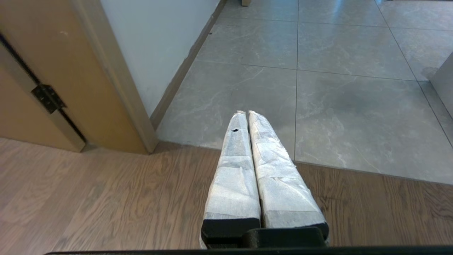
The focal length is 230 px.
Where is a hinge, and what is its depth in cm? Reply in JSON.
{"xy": [44, 93], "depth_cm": 74.0}
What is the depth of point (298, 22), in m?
1.646
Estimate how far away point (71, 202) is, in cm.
79.4
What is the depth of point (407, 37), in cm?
146.6
